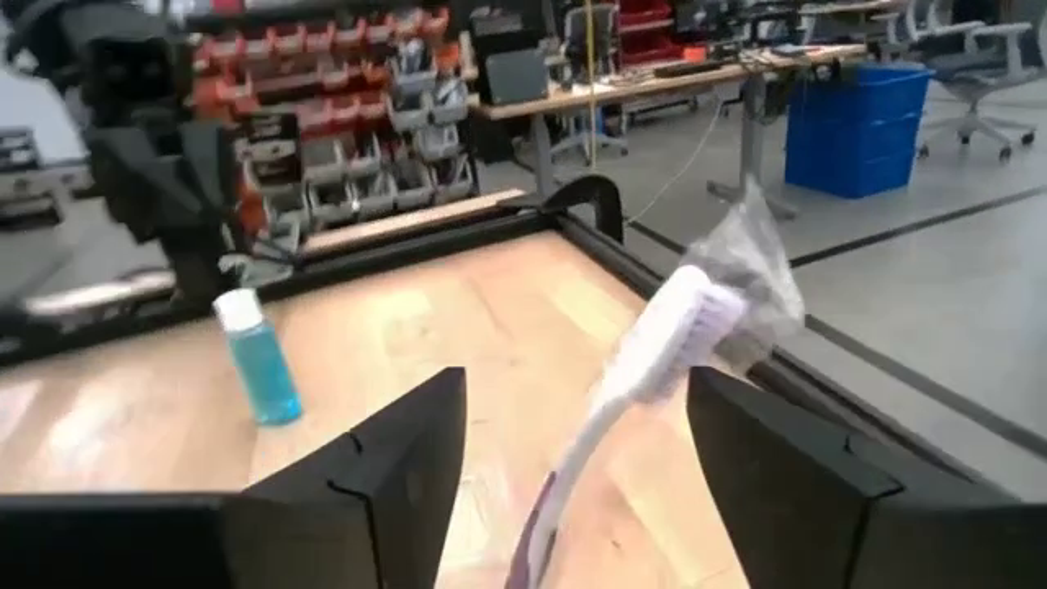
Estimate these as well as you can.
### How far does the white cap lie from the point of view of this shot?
approx. 12.8 inches

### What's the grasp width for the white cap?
approx. 1.0 inches

